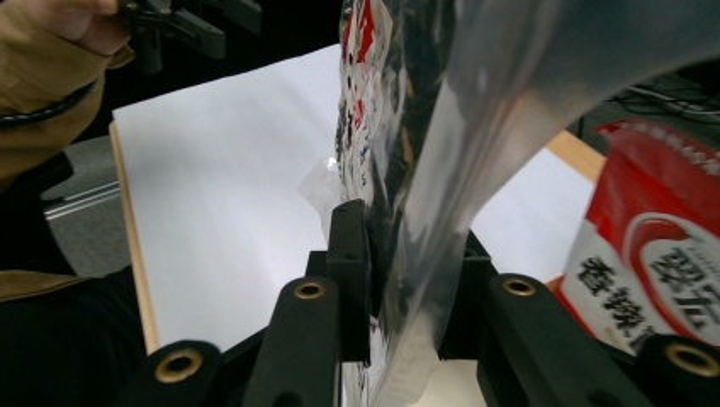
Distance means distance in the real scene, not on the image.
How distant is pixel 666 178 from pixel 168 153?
1.721ft

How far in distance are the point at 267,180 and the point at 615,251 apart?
14.34 inches

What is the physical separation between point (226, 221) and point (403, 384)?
37.5cm

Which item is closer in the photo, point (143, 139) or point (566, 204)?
point (566, 204)

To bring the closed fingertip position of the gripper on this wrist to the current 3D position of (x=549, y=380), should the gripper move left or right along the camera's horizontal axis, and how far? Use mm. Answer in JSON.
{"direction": "right", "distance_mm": 17}

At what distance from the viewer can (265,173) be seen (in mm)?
469

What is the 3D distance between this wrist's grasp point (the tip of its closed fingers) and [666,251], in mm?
186

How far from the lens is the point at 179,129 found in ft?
1.747

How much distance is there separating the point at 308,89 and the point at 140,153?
261 mm

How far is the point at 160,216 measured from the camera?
0.436 metres

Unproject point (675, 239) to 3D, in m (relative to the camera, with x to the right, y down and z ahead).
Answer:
(0.169, 0.020, 0.197)

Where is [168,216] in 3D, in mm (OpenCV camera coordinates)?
(-226, 15, 435)

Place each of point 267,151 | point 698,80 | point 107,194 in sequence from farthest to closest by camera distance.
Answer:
1. point 698,80
2. point 107,194
3. point 267,151

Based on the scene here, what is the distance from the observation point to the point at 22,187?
1.506 ft

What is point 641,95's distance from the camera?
1.647 metres

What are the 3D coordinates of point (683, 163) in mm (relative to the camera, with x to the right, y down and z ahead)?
(158, -20, 179)

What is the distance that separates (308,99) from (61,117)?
307 millimetres

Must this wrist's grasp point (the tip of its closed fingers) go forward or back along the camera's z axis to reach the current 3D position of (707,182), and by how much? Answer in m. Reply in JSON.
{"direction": "forward", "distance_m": 0.058}

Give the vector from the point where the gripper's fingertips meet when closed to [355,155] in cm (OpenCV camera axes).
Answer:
(-1.0, -2.5, 2.7)

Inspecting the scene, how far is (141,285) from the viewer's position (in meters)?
0.386

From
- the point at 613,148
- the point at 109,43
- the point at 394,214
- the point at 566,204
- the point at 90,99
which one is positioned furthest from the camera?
the point at 566,204

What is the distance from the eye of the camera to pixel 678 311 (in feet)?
0.660

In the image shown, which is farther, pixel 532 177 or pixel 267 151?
pixel 267 151

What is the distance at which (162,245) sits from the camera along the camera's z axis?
1.344 ft

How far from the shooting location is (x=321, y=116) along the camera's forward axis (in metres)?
0.541

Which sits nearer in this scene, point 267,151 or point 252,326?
point 252,326

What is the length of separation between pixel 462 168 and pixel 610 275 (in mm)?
251
